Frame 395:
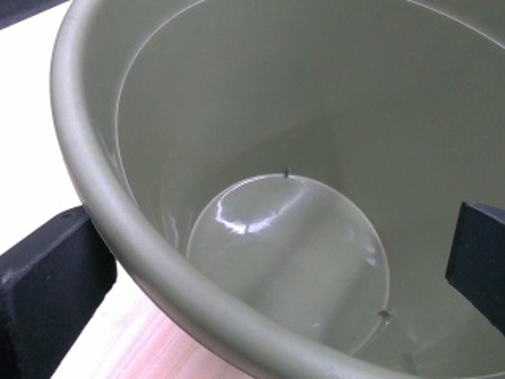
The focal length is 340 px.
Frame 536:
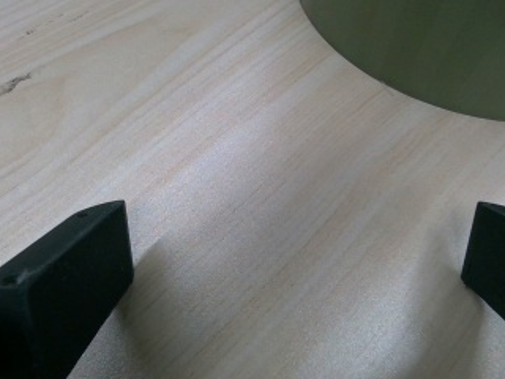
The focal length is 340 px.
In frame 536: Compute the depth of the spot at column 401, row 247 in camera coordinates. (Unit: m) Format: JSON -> {"value_m": 0.099}
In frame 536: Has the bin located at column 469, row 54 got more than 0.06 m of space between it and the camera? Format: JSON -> {"value": true}
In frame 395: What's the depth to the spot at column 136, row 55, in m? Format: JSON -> {"value_m": 0.135}
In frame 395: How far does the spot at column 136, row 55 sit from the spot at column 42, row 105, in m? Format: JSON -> {"value_m": 0.272}
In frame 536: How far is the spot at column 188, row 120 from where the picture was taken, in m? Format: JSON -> {"value_m": 0.123}
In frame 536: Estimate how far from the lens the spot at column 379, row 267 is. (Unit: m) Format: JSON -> {"value_m": 0.097}
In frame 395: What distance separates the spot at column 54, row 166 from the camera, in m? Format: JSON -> {"value_m": 0.307}
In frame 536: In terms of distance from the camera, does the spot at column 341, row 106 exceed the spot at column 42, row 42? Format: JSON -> {"value": false}
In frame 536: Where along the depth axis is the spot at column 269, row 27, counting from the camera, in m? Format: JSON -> {"value_m": 0.143}
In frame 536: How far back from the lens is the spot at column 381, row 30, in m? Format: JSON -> {"value_m": 0.113}
